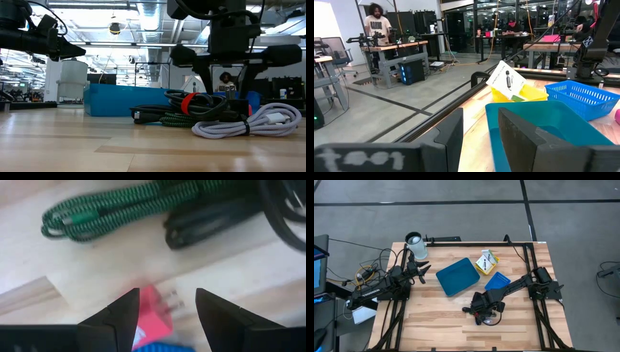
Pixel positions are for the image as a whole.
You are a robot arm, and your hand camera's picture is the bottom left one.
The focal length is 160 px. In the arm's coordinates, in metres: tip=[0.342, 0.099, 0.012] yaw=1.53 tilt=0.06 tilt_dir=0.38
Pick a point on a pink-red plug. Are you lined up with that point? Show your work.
Pink-red plug: pixel (154, 316)
Going straight down, the gripper lands at: (165, 277)
Gap right in the image ≈ -0.010 m
Gap up in the image ≈ -0.013 m
Image right, in the arm's axes = (cos(yaw), sin(yaw)) = (cos(1.53), sin(1.53)) = (0.041, 0.999)
Image up, in the arm's axes = (-sin(yaw), cos(yaw)) = (-0.999, 0.041)
Move = gap right * image right + gap up * image up = -0.010 * (0.041, 0.999) + (-0.013) * (-0.999, 0.041) = (0.013, -0.011) m
Target = tip + move = (0.342, 0.099) + (0.013, -0.011) = (0.355, 0.088) m
Length of the move = sqrt(0.013^2 + (-0.011)^2) = 0.017 m
Lined up (within 0.02 m)? 0.017 < 0.02, so yes
